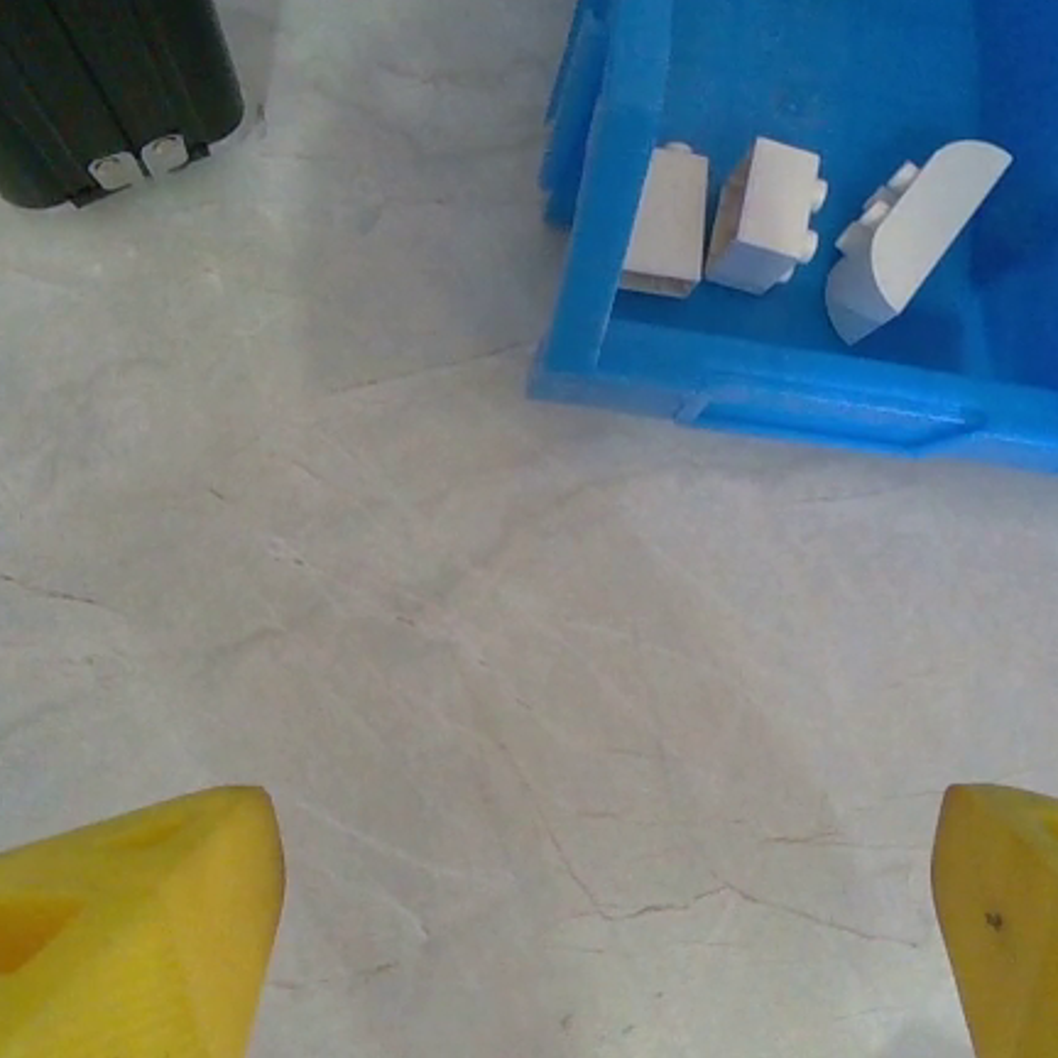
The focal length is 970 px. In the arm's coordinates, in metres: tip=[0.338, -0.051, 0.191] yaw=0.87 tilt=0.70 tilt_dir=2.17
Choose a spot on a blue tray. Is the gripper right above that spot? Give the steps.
Blue tray: at (907, 412)
Spot straight below the gripper: (461, 741)
Error right in the image ≈ 0.104 m
Error up in the image ≈ 0.080 m
Image right, in the arm's axes = (cos(yaw), sin(yaw)) = (cos(0.87), sin(0.87)) = (0.645, 0.764)
Image up, in the arm's axes = (-sin(yaw), cos(yaw)) = (-0.764, 0.645)
Move = error right * image right + error up * image up = 0.104 * (0.645, 0.764) + 0.080 * (-0.764, 0.645) = (0.006, 0.131) m
Target = tip + move = (0.338, -0.051) + (0.006, 0.131) = (0.344, 0.080) m
Distance to move = sqrt(0.006^2 + 0.131^2) = 0.131 m
Lined up (within 0.02 m)? 0.131 >= 0.02, so no
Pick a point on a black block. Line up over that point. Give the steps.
Black block: at (50, 33)
Spot straight below the gripper: (461, 741)
Error right in the image ≈ -0.089 m
Error up in the image ≈ 0.138 m
Image right, in the arm's axes = (cos(yaw), sin(yaw)) = (cos(0.87), sin(0.87)) = (0.645, 0.764)
Image up, in the arm's axes = (-sin(yaw), cos(yaw)) = (-0.764, 0.645)
Move = error right * image right + error up * image up = -0.089 * (0.645, 0.764) + 0.138 * (-0.764, 0.645) = (-0.163, 0.021) m
Target = tip + move = (0.338, -0.051) + (-0.163, 0.021) = (0.175, -0.030) m
Distance to move = sqrt((-0.163)^2 + 0.021^2) = 0.164 m
Already lined up (within 0.02 m)? 0.164 >= 0.02, so no
